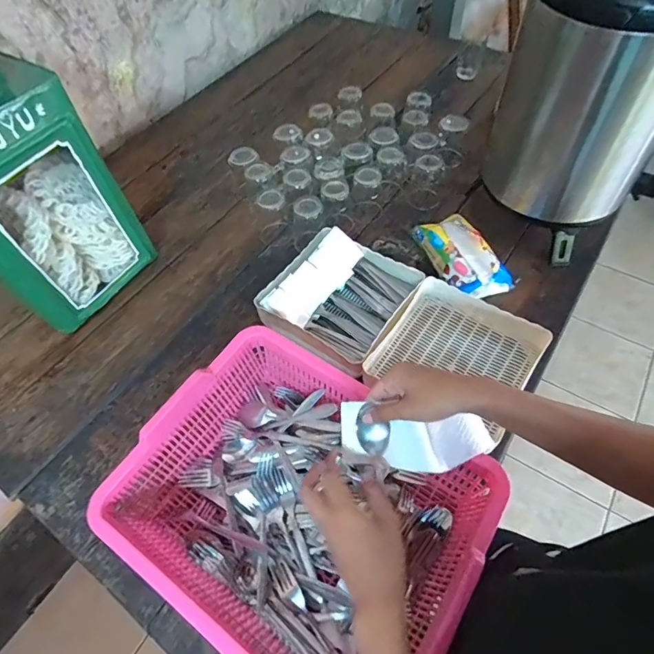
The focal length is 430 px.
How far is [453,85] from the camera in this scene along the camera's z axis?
3.520ft

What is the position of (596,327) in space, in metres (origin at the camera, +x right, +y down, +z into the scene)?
(0.942, 0.001, 1.499)

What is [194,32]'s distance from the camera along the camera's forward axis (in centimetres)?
110.3

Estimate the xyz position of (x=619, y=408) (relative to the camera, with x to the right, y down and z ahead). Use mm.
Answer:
(919, 257, 1349)

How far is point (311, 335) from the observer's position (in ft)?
2.219

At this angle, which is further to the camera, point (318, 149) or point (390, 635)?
point (318, 149)

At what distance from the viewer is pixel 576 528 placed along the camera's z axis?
1.197m

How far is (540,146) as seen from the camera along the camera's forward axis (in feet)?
2.143

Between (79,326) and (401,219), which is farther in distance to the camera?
(401,219)

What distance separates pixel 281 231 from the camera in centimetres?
86.7

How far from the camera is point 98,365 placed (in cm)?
71.9

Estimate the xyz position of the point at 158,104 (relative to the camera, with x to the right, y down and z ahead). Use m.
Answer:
(-0.448, -0.592, 1.141)

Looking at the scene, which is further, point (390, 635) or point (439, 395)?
point (439, 395)

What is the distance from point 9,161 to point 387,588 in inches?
26.44

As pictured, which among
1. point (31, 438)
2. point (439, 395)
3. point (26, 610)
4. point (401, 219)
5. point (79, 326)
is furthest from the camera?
point (26, 610)

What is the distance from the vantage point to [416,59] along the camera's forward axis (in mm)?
1090

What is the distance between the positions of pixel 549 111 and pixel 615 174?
0.150 meters

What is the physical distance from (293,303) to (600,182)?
0.514 metres

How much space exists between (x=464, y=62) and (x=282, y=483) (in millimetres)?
1109

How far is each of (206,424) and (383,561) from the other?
323 mm

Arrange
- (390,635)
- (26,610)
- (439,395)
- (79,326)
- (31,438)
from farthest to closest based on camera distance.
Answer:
(26,610), (79,326), (31,438), (439,395), (390,635)

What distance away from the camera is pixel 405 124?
0.890 m

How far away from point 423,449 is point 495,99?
804 mm
